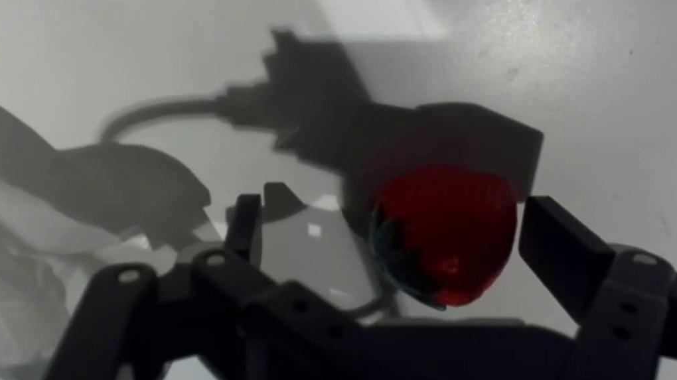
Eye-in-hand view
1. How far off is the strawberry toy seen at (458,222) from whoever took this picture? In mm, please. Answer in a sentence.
From the viewpoint of this photo, the strawberry toy seen at (458,222) is 144 millimetres away.
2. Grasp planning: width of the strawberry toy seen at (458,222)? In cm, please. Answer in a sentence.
The span of the strawberry toy seen at (458,222) from edge to edge is 4.3 centimetres.
